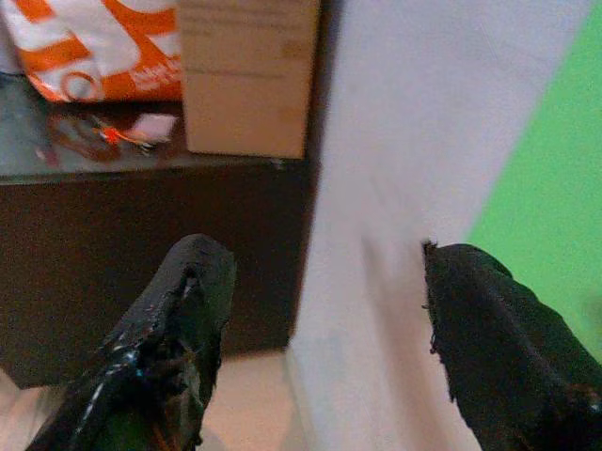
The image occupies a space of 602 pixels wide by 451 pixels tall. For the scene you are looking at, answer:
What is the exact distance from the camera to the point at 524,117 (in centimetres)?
22.1

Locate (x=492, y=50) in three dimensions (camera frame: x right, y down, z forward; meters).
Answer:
(0.123, -0.108, 0.240)

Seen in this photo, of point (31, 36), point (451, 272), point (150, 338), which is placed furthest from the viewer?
point (31, 36)

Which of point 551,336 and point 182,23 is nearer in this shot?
point 551,336

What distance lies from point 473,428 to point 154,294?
0.220 feet

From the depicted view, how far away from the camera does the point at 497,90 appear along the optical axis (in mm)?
240

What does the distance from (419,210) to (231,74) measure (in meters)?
0.31

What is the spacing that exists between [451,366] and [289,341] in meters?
0.87

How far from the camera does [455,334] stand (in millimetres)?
84

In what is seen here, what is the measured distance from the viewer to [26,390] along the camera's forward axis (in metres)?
0.86

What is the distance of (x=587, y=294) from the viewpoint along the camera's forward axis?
7.40 inches

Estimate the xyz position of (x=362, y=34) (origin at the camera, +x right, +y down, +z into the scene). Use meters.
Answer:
(0.073, -0.210, 0.427)

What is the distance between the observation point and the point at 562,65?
194 mm

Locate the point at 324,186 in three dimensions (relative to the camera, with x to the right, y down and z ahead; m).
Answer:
(0.041, -0.053, 0.588)

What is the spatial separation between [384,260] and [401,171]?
4.15 inches

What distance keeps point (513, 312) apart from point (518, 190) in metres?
0.19

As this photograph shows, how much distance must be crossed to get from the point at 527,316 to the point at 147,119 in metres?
0.65

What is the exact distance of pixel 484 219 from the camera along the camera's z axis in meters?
0.26

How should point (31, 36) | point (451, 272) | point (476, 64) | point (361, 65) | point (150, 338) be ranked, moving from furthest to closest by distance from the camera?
point (31, 36) > point (361, 65) > point (476, 64) > point (451, 272) > point (150, 338)

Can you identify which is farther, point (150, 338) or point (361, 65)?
point (361, 65)

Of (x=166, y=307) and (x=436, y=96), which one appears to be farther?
(x=436, y=96)

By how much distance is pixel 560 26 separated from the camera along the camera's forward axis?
19.3 cm

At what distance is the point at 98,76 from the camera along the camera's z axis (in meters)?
0.63
